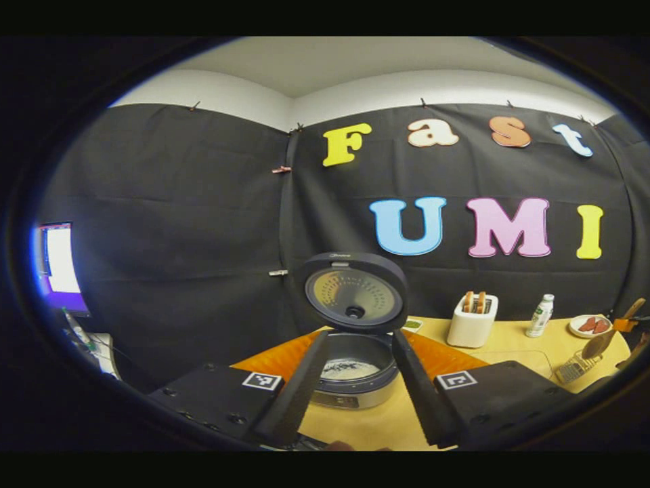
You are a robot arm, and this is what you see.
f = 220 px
The distance from the camera to the spot at <491, 181> is 0.658 meters.
Between the spot at <412, 234> and the spot at <246, 207>, the one more in the foreground is the spot at <412, 234>.
Between the spot at <322, 298> and the spot at <240, 136>, the more distant from the lens is the spot at <240, 136>.
Between the spot at <189, 198> and the spot at <506, 306>, the object deeper in the scene is the spot at <189, 198>.
